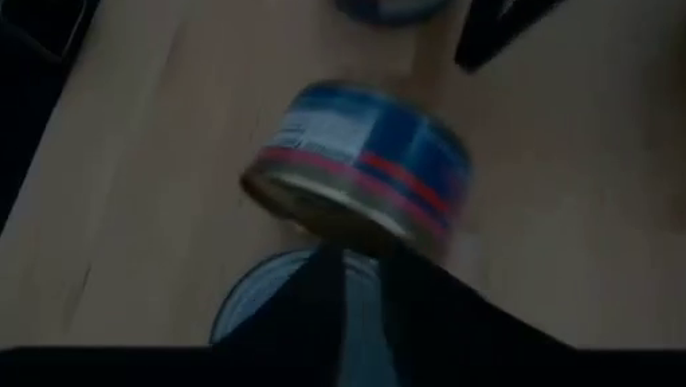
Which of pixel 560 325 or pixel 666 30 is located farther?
pixel 666 30

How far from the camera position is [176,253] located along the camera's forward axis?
216 millimetres

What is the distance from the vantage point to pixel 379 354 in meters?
0.166

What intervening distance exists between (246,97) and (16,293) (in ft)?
0.507

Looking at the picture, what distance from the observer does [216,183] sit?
224 millimetres

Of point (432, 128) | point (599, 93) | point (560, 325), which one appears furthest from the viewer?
point (599, 93)

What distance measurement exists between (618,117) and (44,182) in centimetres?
30.1

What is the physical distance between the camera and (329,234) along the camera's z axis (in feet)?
0.592

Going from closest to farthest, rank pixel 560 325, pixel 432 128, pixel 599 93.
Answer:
pixel 432 128, pixel 560 325, pixel 599 93

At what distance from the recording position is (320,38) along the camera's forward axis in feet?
0.795

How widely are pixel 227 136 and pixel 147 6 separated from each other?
0.336 ft

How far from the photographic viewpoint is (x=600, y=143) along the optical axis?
8.66 inches

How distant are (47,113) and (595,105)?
0.971 feet

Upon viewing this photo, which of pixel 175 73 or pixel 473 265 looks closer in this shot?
pixel 473 265

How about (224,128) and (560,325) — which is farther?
(224,128)

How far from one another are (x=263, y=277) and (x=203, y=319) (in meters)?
0.051

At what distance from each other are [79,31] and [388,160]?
0.217 m

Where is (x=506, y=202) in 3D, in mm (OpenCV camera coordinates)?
(79, 4, 215)

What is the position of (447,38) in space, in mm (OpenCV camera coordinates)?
(57, -84, 238)

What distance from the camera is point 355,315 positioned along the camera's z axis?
0.567 ft

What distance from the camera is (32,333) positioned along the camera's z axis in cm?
21.0

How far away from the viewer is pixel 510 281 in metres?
0.206

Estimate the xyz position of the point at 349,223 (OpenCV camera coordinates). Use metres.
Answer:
(0.002, 0.010, 0.150)
